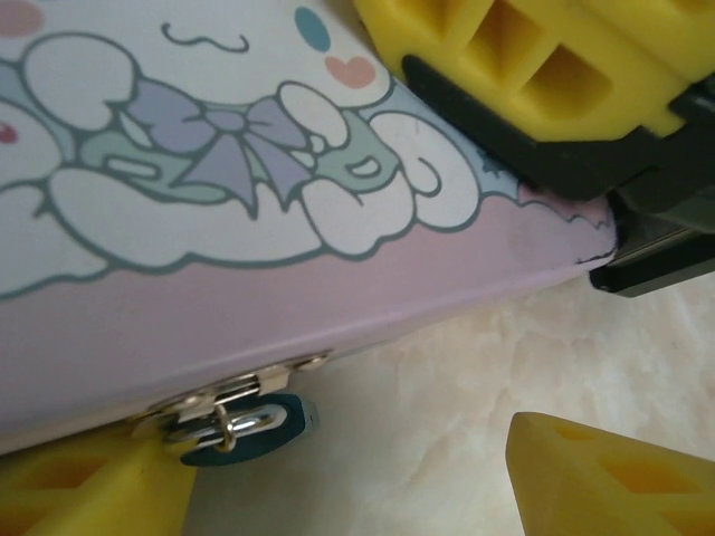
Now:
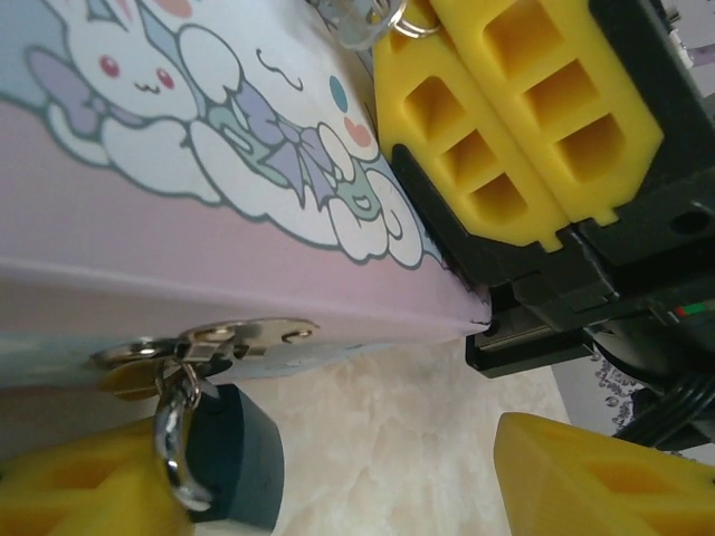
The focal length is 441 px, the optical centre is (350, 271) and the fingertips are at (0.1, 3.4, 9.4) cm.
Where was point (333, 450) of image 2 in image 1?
[462, 377]
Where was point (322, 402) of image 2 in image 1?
[441, 331]
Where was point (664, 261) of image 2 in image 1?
out of view
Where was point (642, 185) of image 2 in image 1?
out of view
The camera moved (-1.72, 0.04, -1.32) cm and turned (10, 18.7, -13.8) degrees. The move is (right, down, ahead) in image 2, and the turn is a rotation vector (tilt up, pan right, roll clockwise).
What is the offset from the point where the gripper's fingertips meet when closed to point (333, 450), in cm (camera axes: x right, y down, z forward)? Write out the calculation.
In image 1: (462, 377)
Lens distortion: small
Without the rotation = (462, 377) rotated by (-10, -18.7, 13.8) degrees = (280, 467)
Shift in x = 280 - 333 = -53 px
Pixels from centre = 280 - 350 = -70 px
Depth = (focal length * move right - pixels from centre * move ahead) / shift = (441 * (-1.72) - (-70) * (-1.32)) / (-53) = (-758.52 - 92.4) / (-53) = -850.92 / (-53) = 16.1 cm
Right of the camera = (x - centre x) * depth / focal length = (333 - 350) * 16.1 / 441 = -0.6 cm
Down from the camera = (y - centre y) * depth / focal length = (450 - 271) * 16.1 / 441 = 6.5 cm
Offset = (right, down, depth) - fingertips = (-0.6, 6.5, 16.1) - (0.1, 3.4, 9.4) = (-0.7, 3.1, 6.7) cm
If I closed now, would that point be between the fingertips? no
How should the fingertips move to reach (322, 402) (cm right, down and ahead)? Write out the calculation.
In image 1: (441, 331)
Lens distortion: small
Without the rotation = (441, 331) rotated by (-10, -18.7, 13.8) degrees = (270, 415)
Shift in x = 270 - 322 = -52 px
Pixels from centre = 270 - 350 = -80 px
Depth = (focal length * move right - pixels from centre * move ahead) / shift = (441 * (-1.72) - (-80) * (-1.32)) / (-52) = (-758.52 - 105.6) / (-52) = -864.12 / (-52) = 16.6 cm
Right of the camera = (x - centre x) * depth / focal length = (322 - 350) * 16.6 / 441 = -1.1 cm
Down from the camera = (y - centre y) * depth / focal length = (402 - 271) * 16.6 / 441 = 4.9 cm
Offset = (right, down, depth) - fingertips = (-1.1, 4.9, 16.6) - (0.1, 3.4, 9.4) = (-1.2, 1.5, 7.2) cm
If I closed now, would that point be between the fingertips? no
